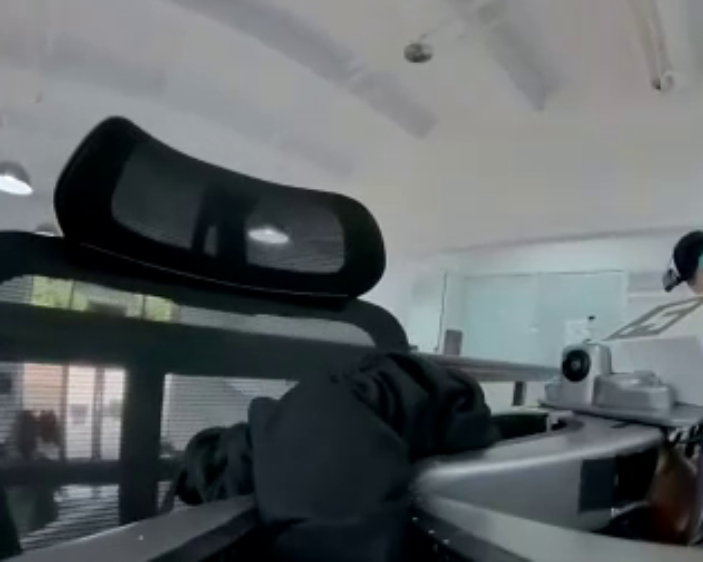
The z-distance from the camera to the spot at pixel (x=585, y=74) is 2.69 metres.
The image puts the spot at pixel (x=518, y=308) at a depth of 4.82 metres.
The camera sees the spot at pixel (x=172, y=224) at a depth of 0.31 metres.
